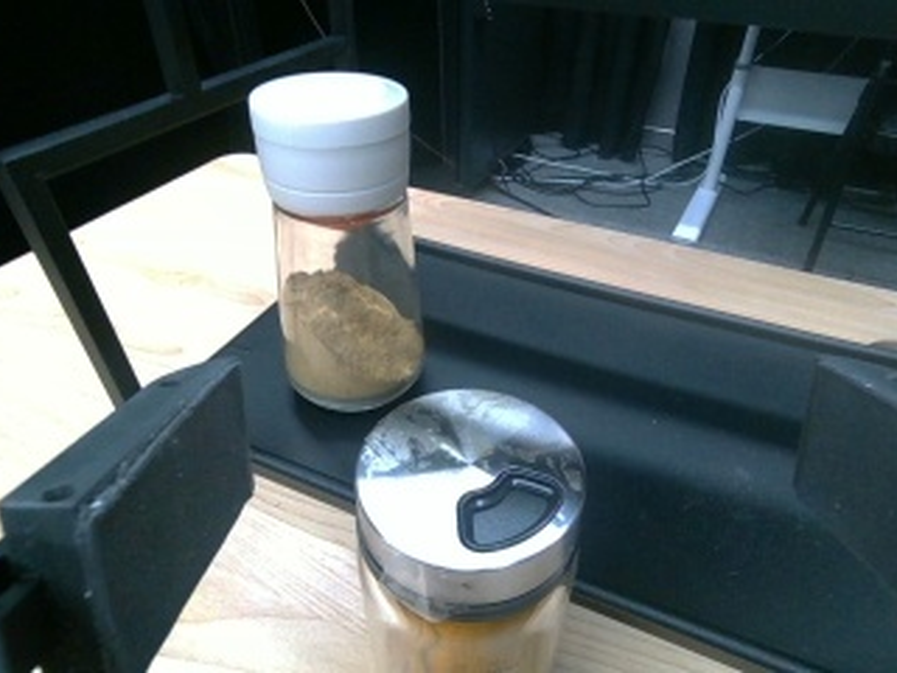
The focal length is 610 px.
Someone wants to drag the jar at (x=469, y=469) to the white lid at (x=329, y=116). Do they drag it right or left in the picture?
Left.
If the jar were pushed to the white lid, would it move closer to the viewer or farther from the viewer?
Farther.
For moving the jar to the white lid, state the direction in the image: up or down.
Up.
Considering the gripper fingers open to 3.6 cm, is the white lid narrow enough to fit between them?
Nope.
